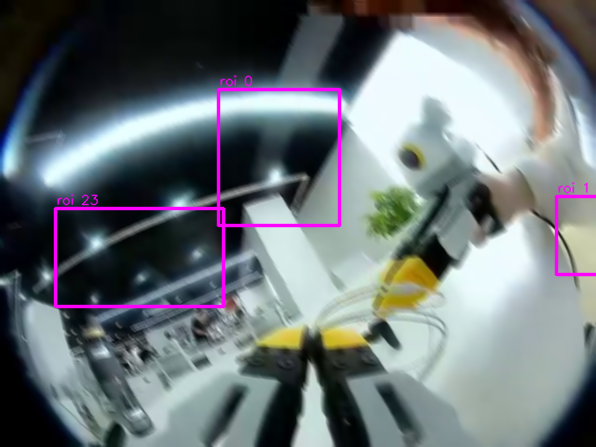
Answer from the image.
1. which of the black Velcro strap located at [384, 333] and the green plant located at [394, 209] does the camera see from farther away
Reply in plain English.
I'd go with the green plant.
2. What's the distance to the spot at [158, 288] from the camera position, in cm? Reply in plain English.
Estimated at 363.1 cm.
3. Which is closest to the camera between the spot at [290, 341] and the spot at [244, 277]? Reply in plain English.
Looks like the spot at [290, 341].
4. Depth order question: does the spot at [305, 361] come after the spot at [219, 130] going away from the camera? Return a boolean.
false
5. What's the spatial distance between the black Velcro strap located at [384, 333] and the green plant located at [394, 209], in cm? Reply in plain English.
They're about 74.8 cm apart.
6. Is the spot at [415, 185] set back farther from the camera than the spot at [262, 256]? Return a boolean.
false
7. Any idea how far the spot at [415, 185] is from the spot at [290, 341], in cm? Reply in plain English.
About 17.1 cm.
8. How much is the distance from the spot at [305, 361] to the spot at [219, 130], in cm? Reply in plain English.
Roughly 233.8 cm.
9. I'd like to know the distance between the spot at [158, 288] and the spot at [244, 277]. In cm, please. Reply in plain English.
Just about 254.2 cm.
